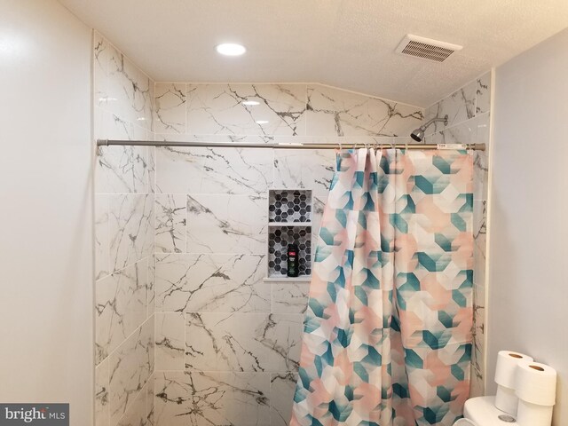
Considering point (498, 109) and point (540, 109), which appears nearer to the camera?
point (540, 109)

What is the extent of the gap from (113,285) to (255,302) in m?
0.91

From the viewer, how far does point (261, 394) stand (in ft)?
7.91

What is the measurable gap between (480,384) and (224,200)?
1.70m

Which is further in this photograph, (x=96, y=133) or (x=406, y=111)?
(x=406, y=111)

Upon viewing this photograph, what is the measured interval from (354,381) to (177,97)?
195 cm

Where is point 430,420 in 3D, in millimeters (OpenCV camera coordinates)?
(681, 961, 1696)

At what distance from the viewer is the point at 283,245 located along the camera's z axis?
8.07 ft

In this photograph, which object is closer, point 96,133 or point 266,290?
point 96,133

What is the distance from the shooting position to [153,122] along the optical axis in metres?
2.37

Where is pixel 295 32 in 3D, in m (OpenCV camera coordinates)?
(0.05, -0.79, 1.59)

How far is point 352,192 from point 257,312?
1153 mm

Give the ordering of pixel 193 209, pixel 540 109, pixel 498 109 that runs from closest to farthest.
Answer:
pixel 540 109 → pixel 498 109 → pixel 193 209

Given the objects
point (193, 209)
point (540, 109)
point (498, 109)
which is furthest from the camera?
point (193, 209)

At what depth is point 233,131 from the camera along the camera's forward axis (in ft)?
7.82

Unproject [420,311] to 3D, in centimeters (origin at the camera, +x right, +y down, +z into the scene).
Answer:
(63, 46, 168)

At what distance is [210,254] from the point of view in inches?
93.9

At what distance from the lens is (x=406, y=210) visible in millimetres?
1688

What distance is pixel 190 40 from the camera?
1.69m

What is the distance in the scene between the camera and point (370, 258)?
1645 mm

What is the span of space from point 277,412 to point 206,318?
2.55 feet

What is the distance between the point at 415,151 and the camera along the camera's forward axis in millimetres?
1699

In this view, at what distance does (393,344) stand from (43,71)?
1879mm
